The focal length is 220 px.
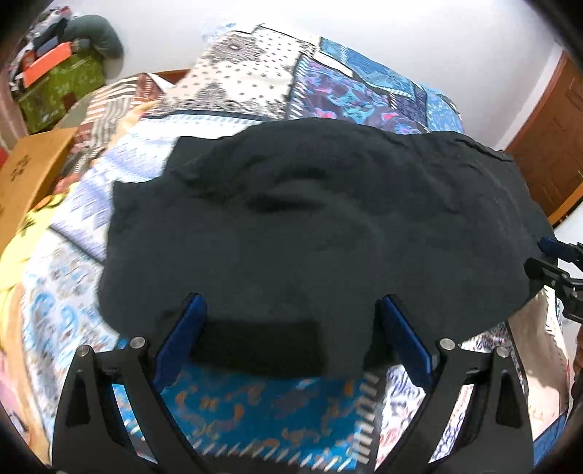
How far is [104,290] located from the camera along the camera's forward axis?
0.372 ft

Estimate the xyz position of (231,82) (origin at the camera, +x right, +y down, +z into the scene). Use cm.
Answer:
(-8.2, -20.7, 24.7)

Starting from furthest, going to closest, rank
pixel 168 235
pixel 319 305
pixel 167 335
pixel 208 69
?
1. pixel 208 69
2. pixel 168 235
3. pixel 319 305
4. pixel 167 335

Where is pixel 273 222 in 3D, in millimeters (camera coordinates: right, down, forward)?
(-11, -7, 131)

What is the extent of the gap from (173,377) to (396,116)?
0.349 m

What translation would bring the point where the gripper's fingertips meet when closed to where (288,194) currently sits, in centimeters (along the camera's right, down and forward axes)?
(-0.2, -5.8, 0.0)

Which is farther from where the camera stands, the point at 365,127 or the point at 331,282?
the point at 365,127

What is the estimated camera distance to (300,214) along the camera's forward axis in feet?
0.425

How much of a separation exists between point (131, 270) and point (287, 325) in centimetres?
10.8

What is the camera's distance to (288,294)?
11.4cm

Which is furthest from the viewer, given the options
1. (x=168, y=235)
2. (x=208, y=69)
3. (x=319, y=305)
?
(x=208, y=69)

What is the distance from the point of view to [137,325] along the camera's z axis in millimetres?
106

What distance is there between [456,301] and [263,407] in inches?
5.93

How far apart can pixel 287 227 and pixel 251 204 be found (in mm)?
28

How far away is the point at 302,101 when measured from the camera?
0.891ft

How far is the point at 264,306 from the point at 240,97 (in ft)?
0.874

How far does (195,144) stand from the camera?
21.0 cm

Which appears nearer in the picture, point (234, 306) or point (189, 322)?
point (189, 322)

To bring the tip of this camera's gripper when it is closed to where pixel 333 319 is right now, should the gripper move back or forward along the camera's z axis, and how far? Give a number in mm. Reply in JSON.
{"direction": "back", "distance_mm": 24}

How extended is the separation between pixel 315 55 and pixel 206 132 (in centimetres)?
27.2

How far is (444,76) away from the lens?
88.3 centimetres

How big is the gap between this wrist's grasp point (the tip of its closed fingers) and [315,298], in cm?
2.3

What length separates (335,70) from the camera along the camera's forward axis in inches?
13.21

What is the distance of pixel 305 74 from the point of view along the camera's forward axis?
308 mm

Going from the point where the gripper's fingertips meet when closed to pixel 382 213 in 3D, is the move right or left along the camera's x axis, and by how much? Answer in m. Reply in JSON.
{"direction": "right", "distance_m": 0.056}

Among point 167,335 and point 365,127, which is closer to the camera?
point 167,335

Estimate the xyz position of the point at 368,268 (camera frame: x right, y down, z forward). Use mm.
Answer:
(41, 18, 116)
